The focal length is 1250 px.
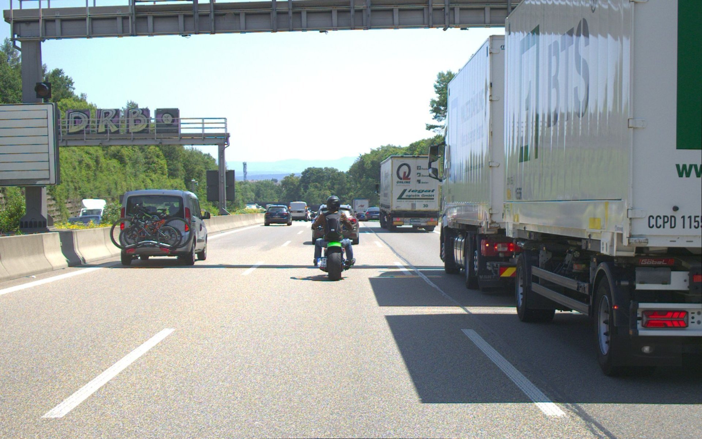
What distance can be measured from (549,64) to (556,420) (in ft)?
20.7

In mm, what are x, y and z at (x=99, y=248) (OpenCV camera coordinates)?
(-6464, 873, 32484)

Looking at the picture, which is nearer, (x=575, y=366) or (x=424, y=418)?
(x=424, y=418)

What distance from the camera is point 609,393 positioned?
1004cm

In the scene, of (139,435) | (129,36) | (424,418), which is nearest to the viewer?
(139,435)

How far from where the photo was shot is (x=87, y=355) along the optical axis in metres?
12.5

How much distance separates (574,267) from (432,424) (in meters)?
6.47

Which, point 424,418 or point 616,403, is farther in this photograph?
point 616,403

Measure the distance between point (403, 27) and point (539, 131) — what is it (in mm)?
16078

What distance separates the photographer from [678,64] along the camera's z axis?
29.7 ft

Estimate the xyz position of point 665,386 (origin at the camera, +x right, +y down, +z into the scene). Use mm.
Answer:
(2409, 1292, 9525)

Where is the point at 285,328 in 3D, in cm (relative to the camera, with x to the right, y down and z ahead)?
(-77, 137, 1527)

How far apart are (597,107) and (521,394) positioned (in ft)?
9.54

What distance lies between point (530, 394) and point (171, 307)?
29.9 ft

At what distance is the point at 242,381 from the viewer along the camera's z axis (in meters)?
10.8

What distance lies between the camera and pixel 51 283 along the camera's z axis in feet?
76.8

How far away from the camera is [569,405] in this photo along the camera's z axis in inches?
377

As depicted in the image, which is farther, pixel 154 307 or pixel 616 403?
pixel 154 307

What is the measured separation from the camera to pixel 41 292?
21148mm

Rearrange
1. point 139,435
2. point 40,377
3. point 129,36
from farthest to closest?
point 129,36 > point 40,377 > point 139,435

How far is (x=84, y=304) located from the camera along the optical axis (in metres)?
18.7

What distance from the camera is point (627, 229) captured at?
395 inches

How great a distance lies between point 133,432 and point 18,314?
30.0 ft
